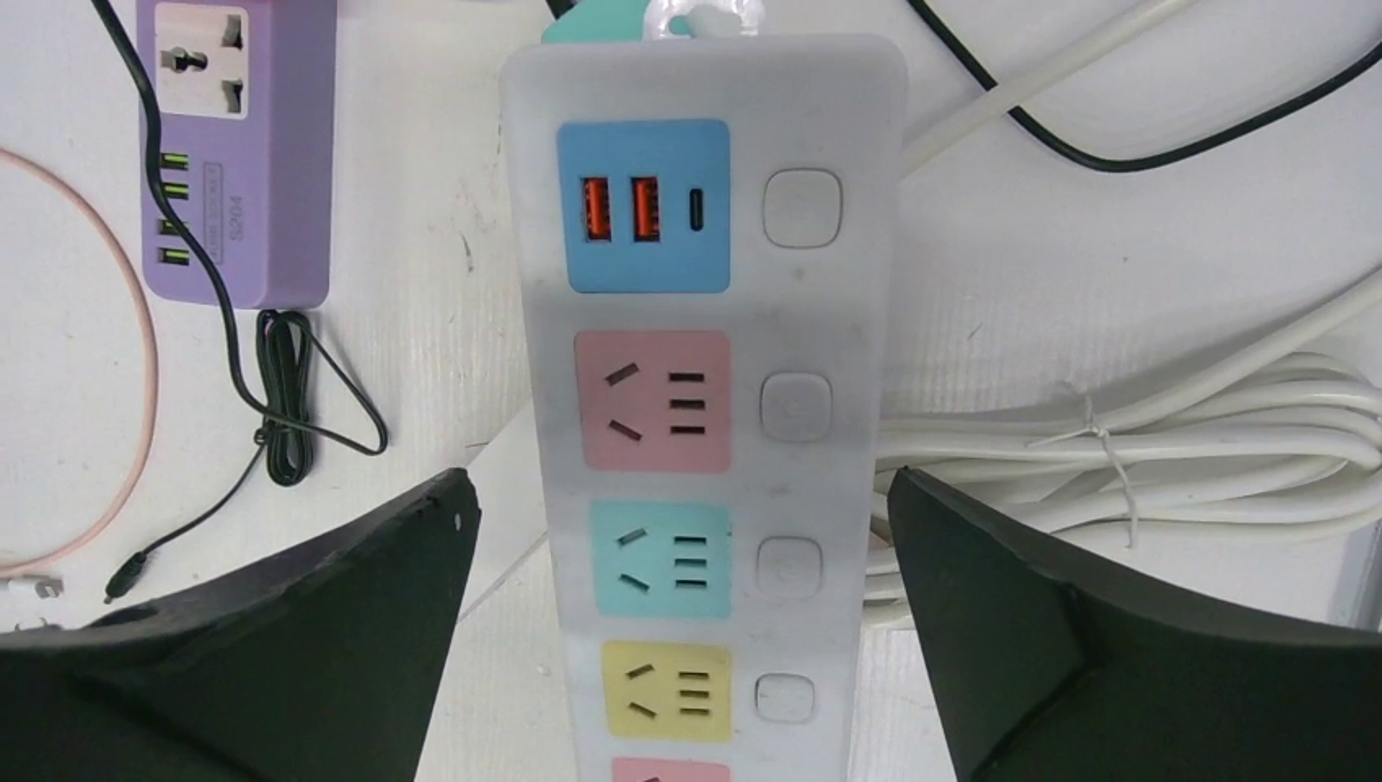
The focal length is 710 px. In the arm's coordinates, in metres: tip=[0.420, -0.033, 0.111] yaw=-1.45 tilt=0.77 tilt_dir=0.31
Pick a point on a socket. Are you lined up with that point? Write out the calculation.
Socket: at (654, 386)
Where the gripper would land, going straight down: (695, 468)
Gap right in the image ≈ -0.008 m
Gap up in the image ≈ 0.019 m
Image right, in the arm's axes = (cos(yaw), sin(yaw)) = (cos(-1.45), sin(-1.45)) = (0.121, -0.993)
Image up, in the arm's axes = (-sin(yaw), cos(yaw)) = (0.993, 0.121)
Move = gap right × image right + gap up × image up = -0.008 × (0.121, -0.993) + 0.019 × (0.993, 0.121) = (0.018, 0.010) m
New position = tip + move = (0.420, -0.033) + (0.018, 0.010) = (0.438, -0.023) m
Length of the move = √(0.018² + 0.010²) = 0.021 m
Lined up (within 0.02 m)? 0.021 ≥ 0.02, so no
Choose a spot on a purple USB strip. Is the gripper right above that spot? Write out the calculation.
Purple USB strip: at (256, 178)
Where the gripper would land, going straight down: (695, 468)
Gap right in the image ≈ -0.153 m
Gap up in the image ≈ 0.079 m
Image right, in the arm's axes = (cos(yaw), sin(yaw)) = (cos(-1.45), sin(-1.45)) = (0.121, -0.993)
Image up, in the arm's axes = (-sin(yaw), cos(yaw)) = (0.993, 0.121)
Move = gap right × image right + gap up × image up = -0.153 × (0.121, -0.993) + 0.079 × (0.993, 0.121) = (0.060, 0.161) m
New position = tip + move = (0.420, -0.033) + (0.060, 0.161) = (0.480, 0.128) m
Length of the move = √(0.060² + 0.161²) = 0.172 m
Lined up (within 0.02 m)? 0.172 ≥ 0.02, so no
